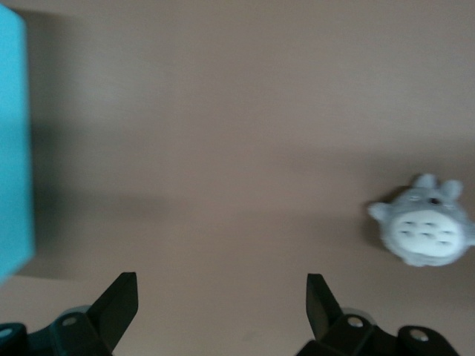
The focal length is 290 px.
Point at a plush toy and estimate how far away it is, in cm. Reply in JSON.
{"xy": [424, 229], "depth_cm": 33.0}
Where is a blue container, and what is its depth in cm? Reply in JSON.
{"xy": [12, 141], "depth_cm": 32.2}
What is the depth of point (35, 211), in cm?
36.8
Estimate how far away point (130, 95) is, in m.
0.342
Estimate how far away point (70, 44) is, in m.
0.328
